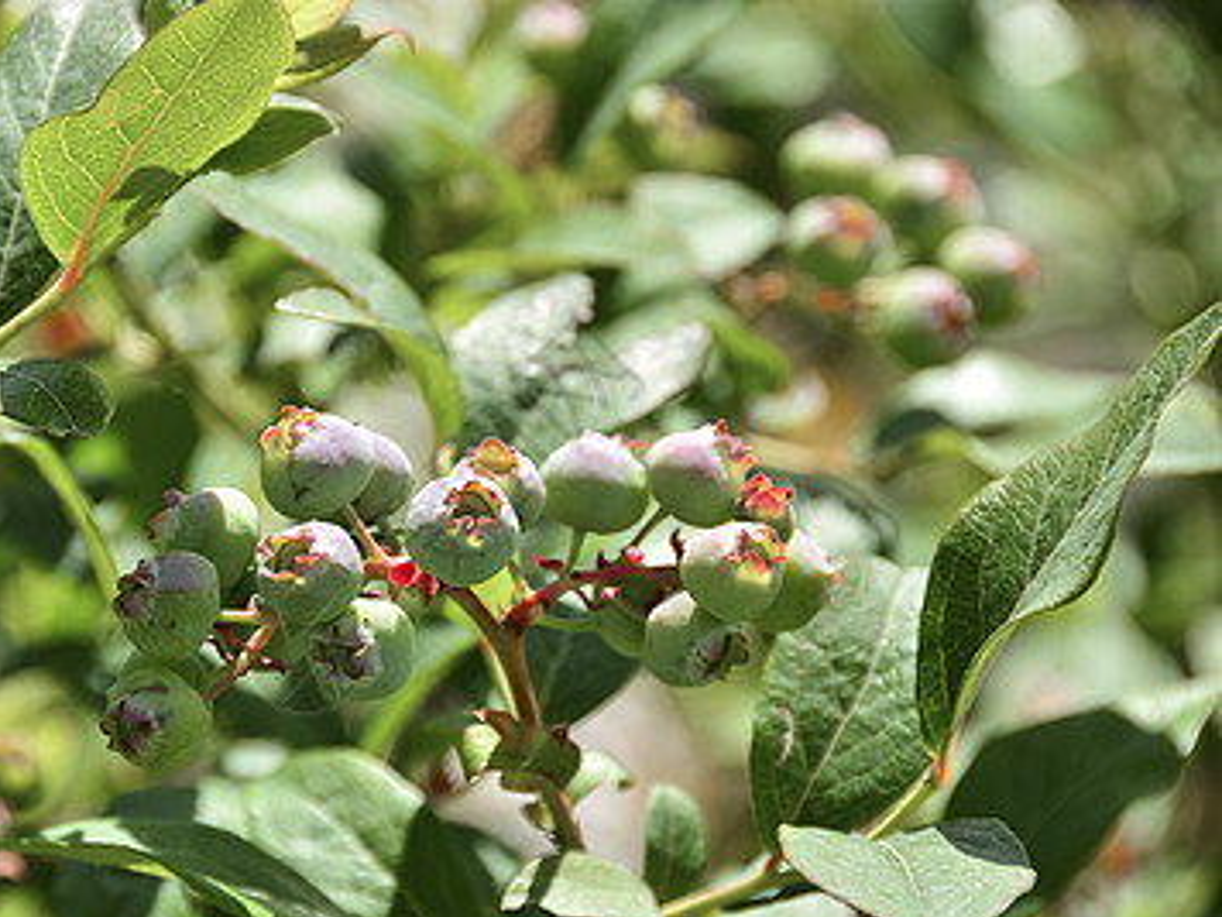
**How far is the berry cluster at <447, 547> from me, looking through this camera?**
It's about 24.5 cm away.

**Please work out how wide the green leaf at <842, 709> is.**
1.6 cm or so.

**longest dimension the berry cluster at <447, 547>**
It's 6.0 cm long.

**From where this photo was taken, how far away is the unripe blueberry at <314, 461>?**
24.8 cm, roughly.

